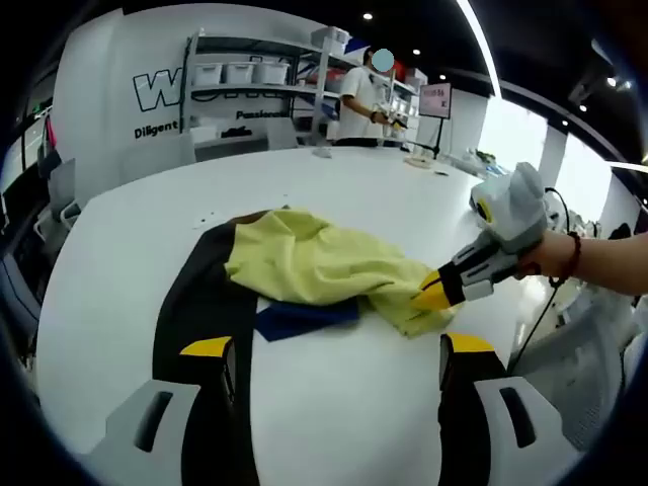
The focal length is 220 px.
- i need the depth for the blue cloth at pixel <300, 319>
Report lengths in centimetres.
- It's roughly 24.3 cm from the lens.
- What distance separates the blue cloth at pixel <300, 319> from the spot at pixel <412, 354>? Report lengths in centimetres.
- It comes to 14.3 cm.
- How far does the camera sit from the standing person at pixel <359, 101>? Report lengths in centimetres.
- I'd say 133.7 cm.
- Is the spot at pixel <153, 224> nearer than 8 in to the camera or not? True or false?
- false
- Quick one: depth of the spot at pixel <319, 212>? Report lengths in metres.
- That's 0.493 m.
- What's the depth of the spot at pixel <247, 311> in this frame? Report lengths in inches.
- Roughly 9.5 in.
